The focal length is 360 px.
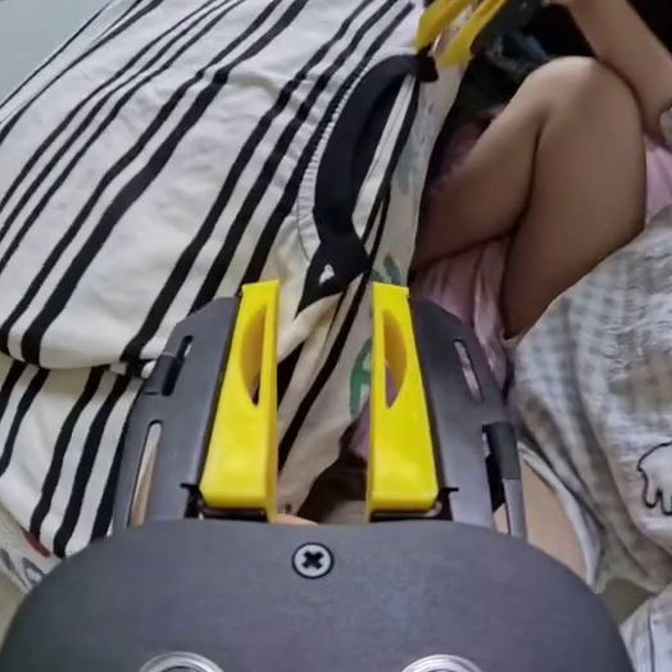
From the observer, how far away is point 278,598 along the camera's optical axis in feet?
0.153

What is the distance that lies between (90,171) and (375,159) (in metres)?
0.192

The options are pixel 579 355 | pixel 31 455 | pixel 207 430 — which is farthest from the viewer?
pixel 579 355

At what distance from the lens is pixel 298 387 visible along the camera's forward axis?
192mm

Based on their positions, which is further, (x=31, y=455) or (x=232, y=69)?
(x=232, y=69)

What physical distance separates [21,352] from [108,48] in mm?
286

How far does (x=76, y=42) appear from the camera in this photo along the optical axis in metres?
0.228

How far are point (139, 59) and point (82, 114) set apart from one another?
0.232 ft

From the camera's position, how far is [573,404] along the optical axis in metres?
0.303

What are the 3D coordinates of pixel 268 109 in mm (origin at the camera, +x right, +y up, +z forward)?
(-43, 144, 198)

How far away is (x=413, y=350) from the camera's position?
0.306ft

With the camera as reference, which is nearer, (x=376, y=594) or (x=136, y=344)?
(x=376, y=594)

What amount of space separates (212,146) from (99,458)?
18.6 centimetres

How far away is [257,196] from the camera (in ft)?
0.621

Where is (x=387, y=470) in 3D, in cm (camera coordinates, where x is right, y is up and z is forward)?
(1.0, -2.7, 7.1)

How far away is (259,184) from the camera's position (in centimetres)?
19.0

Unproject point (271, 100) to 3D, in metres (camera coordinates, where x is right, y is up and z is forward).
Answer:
(-0.042, 0.153, 0.199)

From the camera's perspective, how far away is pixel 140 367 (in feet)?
0.546

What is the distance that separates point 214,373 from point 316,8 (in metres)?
0.325

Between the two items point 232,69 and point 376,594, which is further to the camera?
point 232,69

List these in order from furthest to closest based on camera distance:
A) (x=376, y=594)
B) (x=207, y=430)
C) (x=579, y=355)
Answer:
(x=579, y=355) → (x=207, y=430) → (x=376, y=594)

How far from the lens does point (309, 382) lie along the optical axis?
199 mm

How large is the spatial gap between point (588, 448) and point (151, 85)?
476 millimetres
